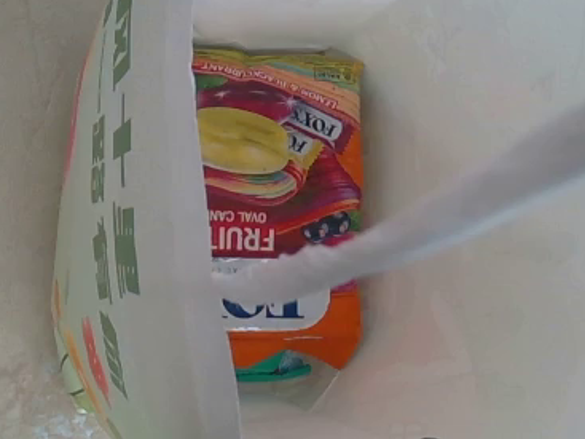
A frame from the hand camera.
<question>What is the distance between the camera and the point at x=378, y=87? Roughly is fine. Spell it out.</question>
<answer>thirteen inches</answer>
<question>The point at x=528, y=308 from the point at x=431, y=29, distance? Roughly is fine. Spell it out.</question>
<answer>five inches</answer>
<question>For this image, determine the depth of the point at x=418, y=229. Roughly is fine. Spell it out.</question>
<answer>eleven inches</answer>
<question>How far is the point at x=528, y=308 from me, looking through this camera? Roughly is fine. Spell it out.</question>
<answer>nine inches</answer>
<question>distance from the point at x=418, y=229 to the point at x=378, y=87? Roughly is fine. Spell it out.</question>
<answer>three inches</answer>
<question>What distance is the point at x=212, y=173 from the camera at? Roughly is fine. Spell it out.</question>
<answer>twelve inches</answer>
